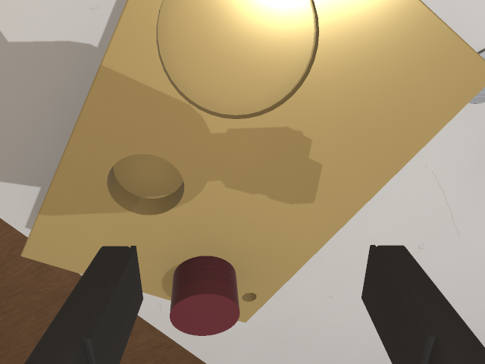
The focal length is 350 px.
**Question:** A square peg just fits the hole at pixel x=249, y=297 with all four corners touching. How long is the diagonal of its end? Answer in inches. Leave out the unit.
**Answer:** 0.3

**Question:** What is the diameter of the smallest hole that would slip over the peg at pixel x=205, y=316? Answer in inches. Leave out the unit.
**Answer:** 1.3

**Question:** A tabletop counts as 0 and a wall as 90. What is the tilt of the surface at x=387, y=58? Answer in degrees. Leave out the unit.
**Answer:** 0

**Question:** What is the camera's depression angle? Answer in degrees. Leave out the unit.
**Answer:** 55

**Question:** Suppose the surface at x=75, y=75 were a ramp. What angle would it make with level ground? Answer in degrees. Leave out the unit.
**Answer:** 0

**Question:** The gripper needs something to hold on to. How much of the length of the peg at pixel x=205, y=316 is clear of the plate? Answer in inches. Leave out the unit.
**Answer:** 0.9

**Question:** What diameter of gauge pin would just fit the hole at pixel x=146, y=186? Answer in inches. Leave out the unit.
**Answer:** 1.2

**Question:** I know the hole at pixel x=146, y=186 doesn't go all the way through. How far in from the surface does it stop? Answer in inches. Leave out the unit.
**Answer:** 0.5

